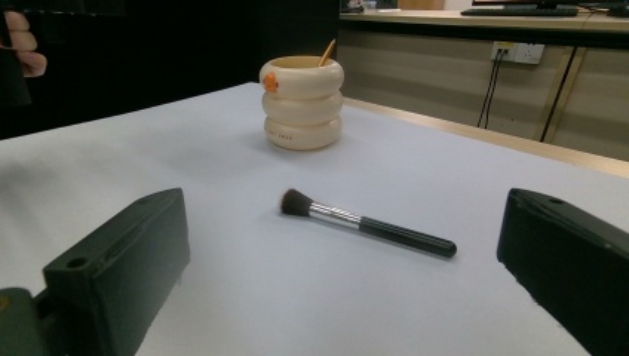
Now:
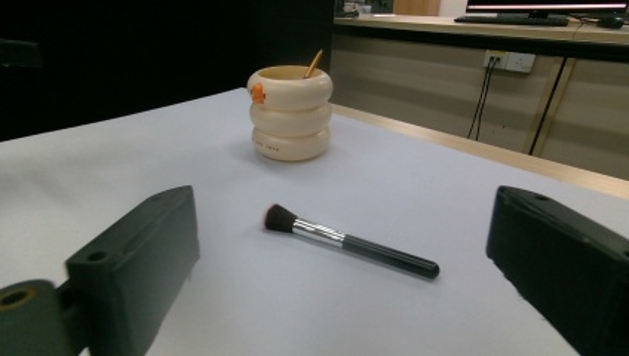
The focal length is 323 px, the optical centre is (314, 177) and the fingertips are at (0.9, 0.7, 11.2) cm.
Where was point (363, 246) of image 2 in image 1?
[379, 227]
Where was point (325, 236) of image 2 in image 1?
[341, 218]
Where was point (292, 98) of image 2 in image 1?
[305, 86]
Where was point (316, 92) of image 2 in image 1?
[328, 80]
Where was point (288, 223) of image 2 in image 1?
[304, 207]
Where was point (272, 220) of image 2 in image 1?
[288, 204]
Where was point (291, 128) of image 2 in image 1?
[304, 116]
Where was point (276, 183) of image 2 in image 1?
[290, 170]
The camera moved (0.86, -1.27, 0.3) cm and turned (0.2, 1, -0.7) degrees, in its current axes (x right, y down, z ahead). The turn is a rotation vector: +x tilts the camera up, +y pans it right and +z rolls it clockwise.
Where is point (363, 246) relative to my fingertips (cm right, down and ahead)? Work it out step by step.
In image 1: (379, 227)
Lens distortion: small
Corrected for the turn = (379, 227) rotated by (-0.2, -1, 0.7) degrees = (373, 229)
Shift in y = 229 - 246 = -17 px
Pixels from centre = 229 - 177 = 52 px
Depth = (focal length * move down - pixels from centre * move ahead) / shift = (323 * (-1.27) - 52 * 0.3) / (-17) = (-410.21 - 15.6) / (-17) = -425.81 / (-17) = 25.0 cm
Right of the camera = (x - centre x) * depth / focal length = (363 - 314) * 25.0 / 323 = 3.8 cm
Down from the camera = (y - centre y) * depth / focal length = (246 - 177) * 25.0 / 323 = 5.3 cm
From the fingertips = (right, down, depth) - fingertips = (3.8, 5.3, 25.0) - (0.9, 0.7, 11.2) = (2.9, 4.6, 13.8) cm
If I closed now, would that point be between the fingertips? no
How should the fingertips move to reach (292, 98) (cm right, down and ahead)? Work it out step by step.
In image 1: (305, 86)
Lens distortion: small
Corrected for the turn = (305, 86) rotated by (-0.2, -1, 0.7) degrees = (300, 87)
Shift in y = 87 - 98 = -11 px
Pixels from centre = 87 - 177 = -90 px
Depth = (focal length * move down - pixels from centre * move ahead) / shift = (323 * (-1.27) - (-90) * 0.3) / (-11) = (-410.21 - (-27)) / (-11) = -383.21 / (-11) = 34.8 cm
Right of the camera = (x - centre x) * depth / focal length = (292 - 314) * 34.8 / 323 = -2.4 cm
Down from the camera = (y - centre y) * depth / focal length = (98 - 177) * 34.8 / 323 = -8.5 cm
From the fingertips = (right, down, depth) - fingertips = (-2.4, -8.5, 34.8) - (0.9, 0.7, 11.2) = (-3.3, -9.2, 23.6) cm
If I closed now, would that point be between the fingertips? no
